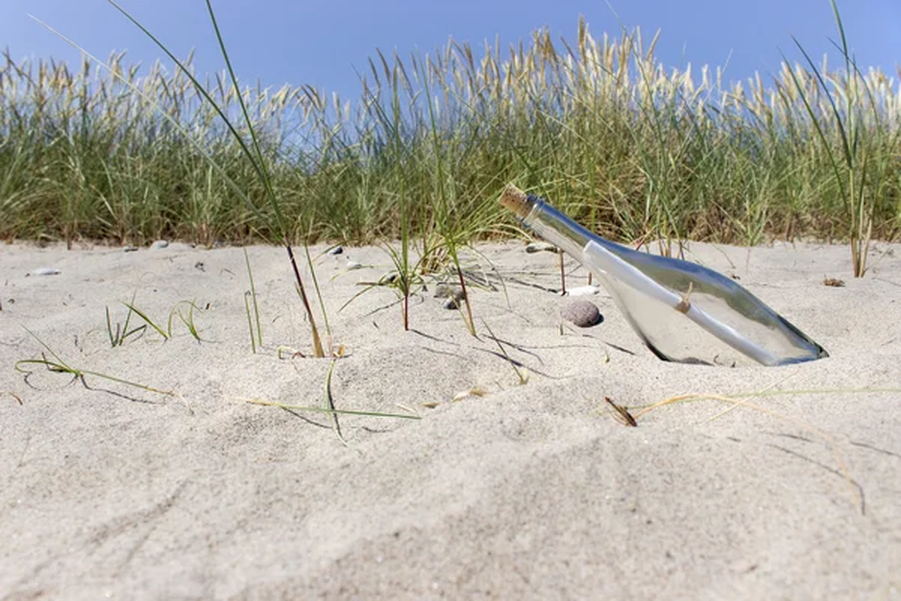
(1) Do you know how wide the rolled paper inside bottle @ <671, 301> is?
Solution: 2 cm
(2) How wide does the glass bottle @ <671, 296> measure?
Solution: 7 cm
(3) Determine the length of the rolled paper inside bottle @ <671, 301>.
Solution: 18 cm
